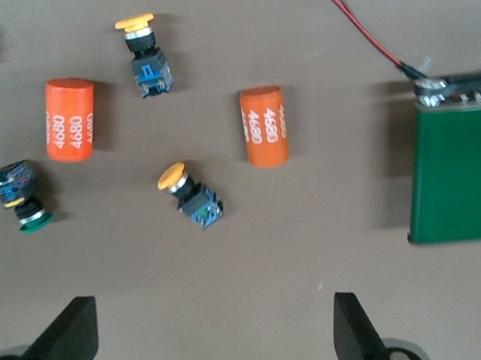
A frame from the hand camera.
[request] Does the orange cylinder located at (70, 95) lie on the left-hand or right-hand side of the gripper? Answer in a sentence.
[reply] To center on the orange cylinder located at (70, 95), the arm must translate left.
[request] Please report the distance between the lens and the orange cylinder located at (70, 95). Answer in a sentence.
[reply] Along the camera's viewing axis, the orange cylinder located at (70, 95) is 0.402 metres out.
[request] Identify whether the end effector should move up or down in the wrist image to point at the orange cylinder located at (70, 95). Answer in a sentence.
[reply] In the camera picture, the vertical way to aim at the orange cylinder located at (70, 95) is up.
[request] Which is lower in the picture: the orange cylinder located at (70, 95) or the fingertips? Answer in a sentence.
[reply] In the picture, the fingertips appear lower than the orange cylinder located at (70, 95).
